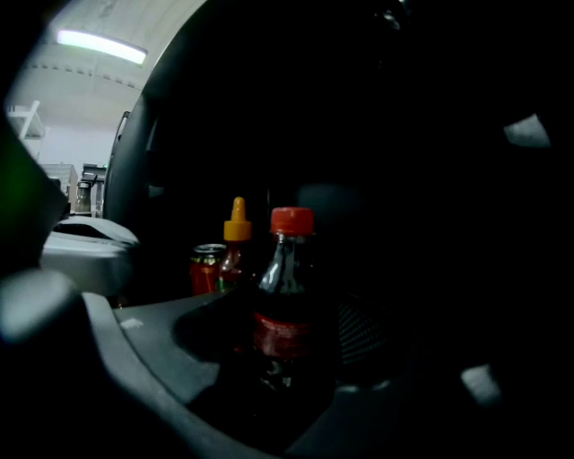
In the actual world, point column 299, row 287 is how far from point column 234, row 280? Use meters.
approximately 0.083 meters

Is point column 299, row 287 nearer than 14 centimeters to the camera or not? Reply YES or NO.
YES

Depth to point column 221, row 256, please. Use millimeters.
approximately 163 millimeters

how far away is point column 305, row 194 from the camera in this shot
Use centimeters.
approximately 31.0 centimeters

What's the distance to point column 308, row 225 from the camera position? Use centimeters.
approximately 7.4 centimeters

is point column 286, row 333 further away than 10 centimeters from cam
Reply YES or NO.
NO

